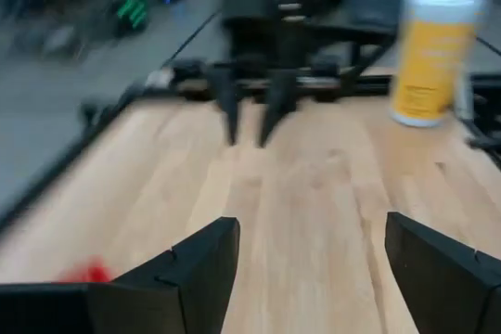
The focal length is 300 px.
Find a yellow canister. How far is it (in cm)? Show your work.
Pixel: (436, 36)
Opposite edges: (400, 55), (460, 65)
Apparent size = √((460 - 400)² + (65 - 55)²) = 61 px
Physical size ≈ 9.6 cm
Depth = focal length · physical size / apparent size = 300 · 9.6 / 61 = 47.2 cm
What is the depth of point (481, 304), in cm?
6.1
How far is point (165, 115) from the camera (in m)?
0.654
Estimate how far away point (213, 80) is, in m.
0.295
